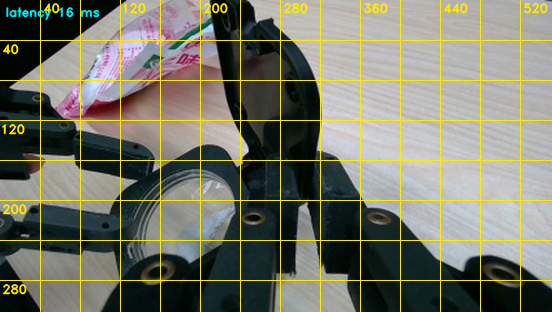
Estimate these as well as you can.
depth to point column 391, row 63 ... 28 cm
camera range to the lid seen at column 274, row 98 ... 9 cm
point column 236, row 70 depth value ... 12 cm
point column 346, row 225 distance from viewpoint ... 8 cm
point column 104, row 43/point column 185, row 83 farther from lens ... Point column 104, row 43
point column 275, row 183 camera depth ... 8 cm
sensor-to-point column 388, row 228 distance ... 7 cm
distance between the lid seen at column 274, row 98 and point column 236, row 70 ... 3 cm
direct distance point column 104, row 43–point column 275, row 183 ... 44 cm
